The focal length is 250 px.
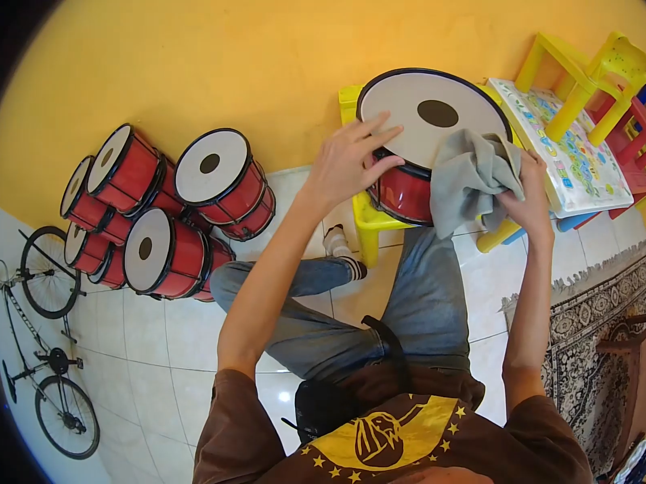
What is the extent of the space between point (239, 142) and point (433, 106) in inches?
21.36

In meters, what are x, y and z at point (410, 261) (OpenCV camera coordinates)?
(0.216, 0.049, 0.587)

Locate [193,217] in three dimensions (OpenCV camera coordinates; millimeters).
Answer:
(-506, -97, 872)

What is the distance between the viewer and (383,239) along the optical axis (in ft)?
2.743

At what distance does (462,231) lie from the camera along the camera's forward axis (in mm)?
804

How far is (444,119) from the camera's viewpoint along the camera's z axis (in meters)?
0.330

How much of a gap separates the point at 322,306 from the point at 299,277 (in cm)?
21.8

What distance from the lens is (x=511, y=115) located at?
50.0 centimetres

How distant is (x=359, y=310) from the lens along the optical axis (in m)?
0.879

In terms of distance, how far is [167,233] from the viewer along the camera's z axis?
58.9 centimetres

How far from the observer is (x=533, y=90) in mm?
483

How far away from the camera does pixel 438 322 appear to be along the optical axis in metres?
0.444

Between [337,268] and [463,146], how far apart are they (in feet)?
1.691

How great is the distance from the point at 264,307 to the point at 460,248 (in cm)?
78.1

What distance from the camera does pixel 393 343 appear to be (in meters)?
0.425

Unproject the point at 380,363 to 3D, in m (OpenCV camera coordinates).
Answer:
(0.098, 0.216, 0.395)
